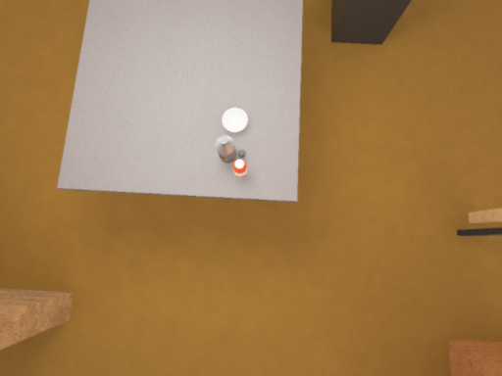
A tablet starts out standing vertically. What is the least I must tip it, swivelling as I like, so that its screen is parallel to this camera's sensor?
80 degrees

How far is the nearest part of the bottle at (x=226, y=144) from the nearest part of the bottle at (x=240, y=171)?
1 inch

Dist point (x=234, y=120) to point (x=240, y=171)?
10 inches

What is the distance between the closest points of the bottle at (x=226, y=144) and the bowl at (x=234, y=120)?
2 inches

